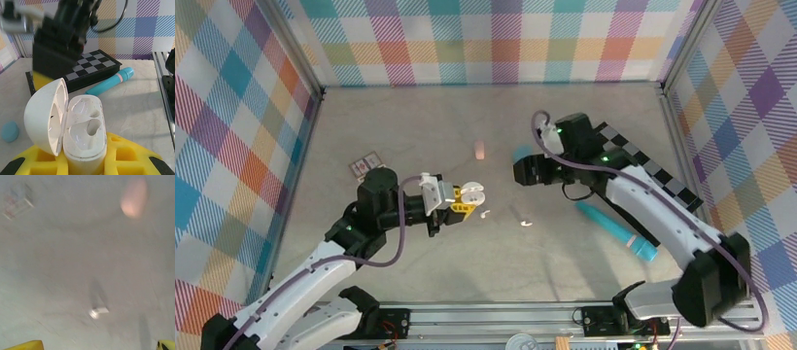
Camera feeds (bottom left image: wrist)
How much is the width of the small card at (18, 204)?
Answer:
97 millimeters.
Depth-wise, the pink pebble-shaped case at (134, 197) or the small card at (18, 204): which comes first?
Answer:
The pink pebble-shaped case.
